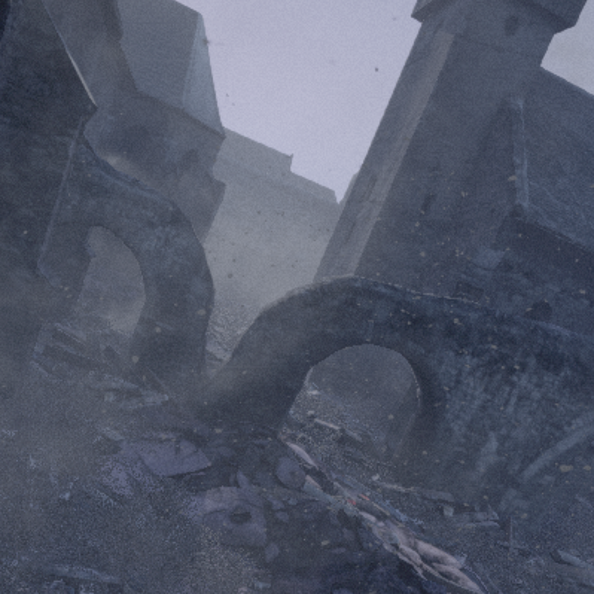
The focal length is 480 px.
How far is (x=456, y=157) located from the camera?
1614 cm

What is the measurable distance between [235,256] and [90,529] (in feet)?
99.9

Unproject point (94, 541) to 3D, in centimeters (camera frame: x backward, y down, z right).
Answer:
(-507, 271, -226)

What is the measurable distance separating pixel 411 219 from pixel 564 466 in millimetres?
8178

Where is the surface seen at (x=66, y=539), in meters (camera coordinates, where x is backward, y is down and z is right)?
(-4.87, 2.61, -2.49)

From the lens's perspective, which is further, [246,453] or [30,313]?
[246,453]

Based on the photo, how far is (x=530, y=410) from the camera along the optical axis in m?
10.7

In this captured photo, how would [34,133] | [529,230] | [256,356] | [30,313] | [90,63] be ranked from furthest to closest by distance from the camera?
[529,230]
[90,63]
[256,356]
[30,313]
[34,133]

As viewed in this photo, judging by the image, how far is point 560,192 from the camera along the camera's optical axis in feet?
50.7

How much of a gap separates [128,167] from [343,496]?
615 inches

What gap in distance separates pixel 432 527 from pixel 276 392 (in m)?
3.80

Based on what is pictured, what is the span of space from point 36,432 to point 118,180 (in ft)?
17.0

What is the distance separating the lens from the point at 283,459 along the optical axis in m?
8.38

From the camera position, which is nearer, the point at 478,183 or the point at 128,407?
the point at 128,407

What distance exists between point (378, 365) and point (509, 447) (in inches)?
249

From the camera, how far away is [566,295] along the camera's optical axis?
15.3m

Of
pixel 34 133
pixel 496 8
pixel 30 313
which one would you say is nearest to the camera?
pixel 34 133

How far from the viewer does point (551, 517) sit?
13084 millimetres

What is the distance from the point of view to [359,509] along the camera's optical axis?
9.17m

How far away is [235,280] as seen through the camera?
3195cm

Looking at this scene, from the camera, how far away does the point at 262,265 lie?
117ft

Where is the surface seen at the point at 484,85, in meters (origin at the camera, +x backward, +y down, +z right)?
(-15.96, -6.71, 5.81)
